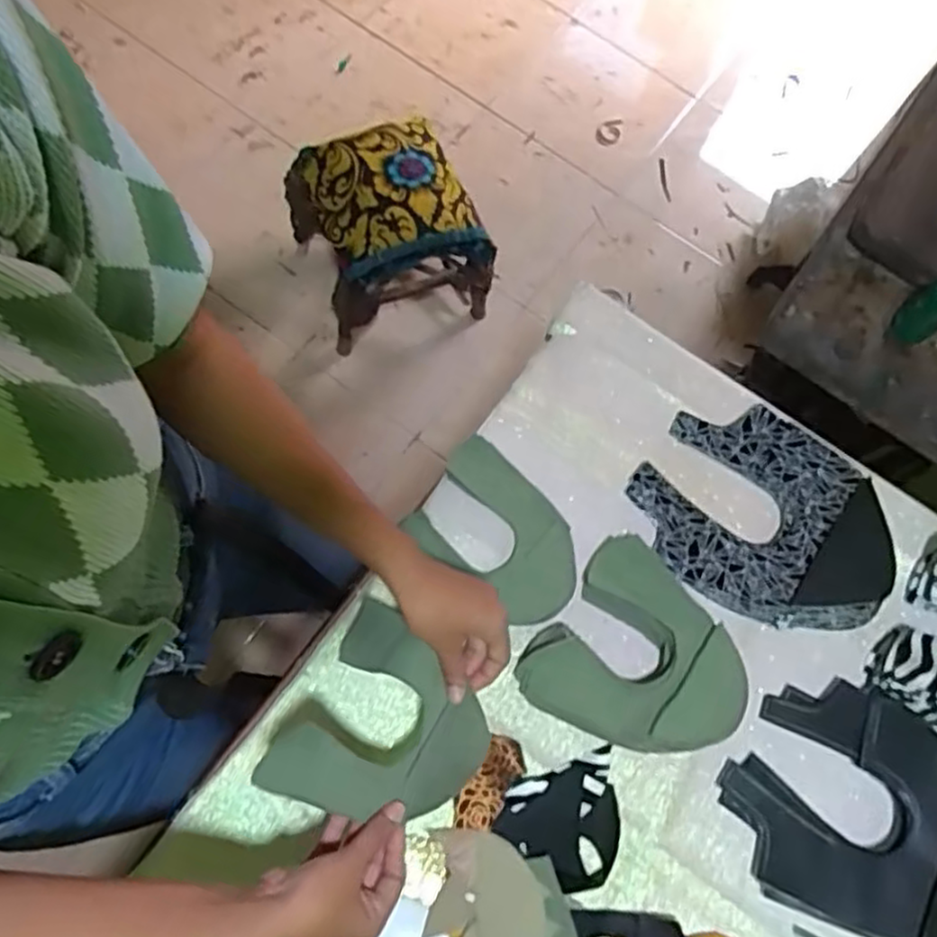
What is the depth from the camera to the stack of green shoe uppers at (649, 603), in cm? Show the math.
Opposite edges: (555, 622), (721, 741)
Actual size across the view ≈ 18.0 cm
Size in the image = sqrt((721 - 555)^2 + (741 - 622)^2) = 204 px
Focal length ≈ 710 px
Depth = focal length * actual size / size in the image = 710 * 18.0 / 204 = 62.6 cm
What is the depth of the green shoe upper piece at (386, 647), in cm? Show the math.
Opposite edges: (394, 607), (268, 793)
Actual size across the view ≈ 16.6 cm
Size in the image = sqrt((394 - 268)^2 + (793 - 607)^2) = 225 px
Depth = focal length * actual size / size in the image = 710 * 16.6 / 225 = 52.4 cm
